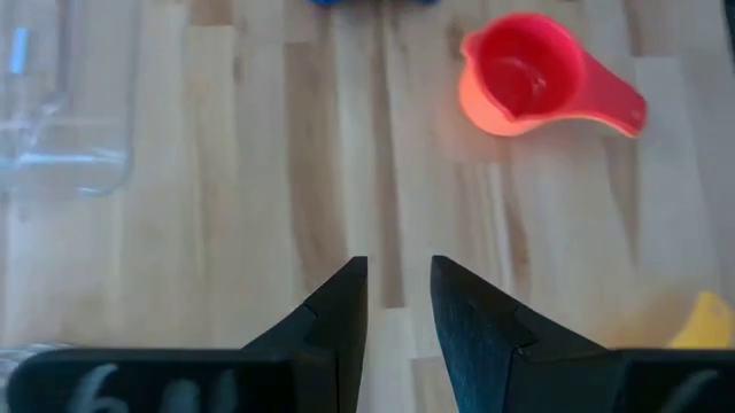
- Estimate how much forward motion is left before the fingertips draw level with the handle seen at (611, 102). Answer in mm.
- 184 millimetres.
- Estimate how much forward motion is left before the fingertips draw level with the red cup seen at (534, 82). Answer in mm.
- 235 millimetres.
- Figure out whether the handle seen at (611, 102) lies left or right of the hand.
- Right.
- lateral offset of the red cup seen at (534, 82) from the gripper fingers, in mm?
- 128 millimetres right.
